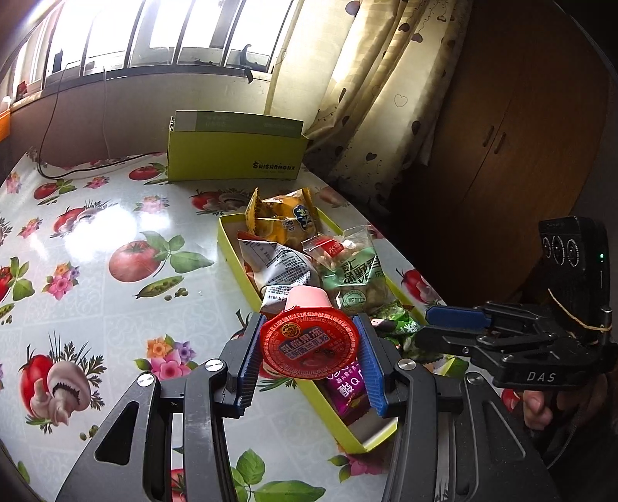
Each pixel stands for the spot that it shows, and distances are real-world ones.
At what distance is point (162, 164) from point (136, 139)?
0.216 meters

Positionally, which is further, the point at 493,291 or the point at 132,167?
the point at 493,291

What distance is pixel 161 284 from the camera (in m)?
0.215

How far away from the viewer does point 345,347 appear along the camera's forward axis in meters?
0.103

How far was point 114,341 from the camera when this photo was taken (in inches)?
5.96

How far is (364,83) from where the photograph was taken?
56.2 cm

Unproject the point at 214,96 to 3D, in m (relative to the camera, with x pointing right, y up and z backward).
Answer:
(-0.260, 0.457, -0.513)

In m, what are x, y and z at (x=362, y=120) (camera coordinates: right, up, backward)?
(0.202, 0.506, -0.741)

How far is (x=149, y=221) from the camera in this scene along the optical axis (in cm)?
27.3

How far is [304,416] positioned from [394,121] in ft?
3.069

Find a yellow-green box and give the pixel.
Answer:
[236,158]

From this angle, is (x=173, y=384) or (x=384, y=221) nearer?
(x=173, y=384)

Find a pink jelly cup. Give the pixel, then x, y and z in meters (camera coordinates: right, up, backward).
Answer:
(309, 342), at (0.001, -0.037, -0.102)

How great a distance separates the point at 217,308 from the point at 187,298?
0.108ft

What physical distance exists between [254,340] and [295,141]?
16.96 inches

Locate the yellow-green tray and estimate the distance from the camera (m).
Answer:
[232,251], 0.234 m

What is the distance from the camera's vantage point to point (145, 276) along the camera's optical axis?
21.3 cm

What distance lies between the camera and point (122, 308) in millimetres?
177

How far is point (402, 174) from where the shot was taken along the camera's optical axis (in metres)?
0.964

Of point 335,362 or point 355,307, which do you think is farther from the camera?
point 355,307

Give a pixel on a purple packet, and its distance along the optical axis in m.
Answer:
(348, 390), 0.158 m
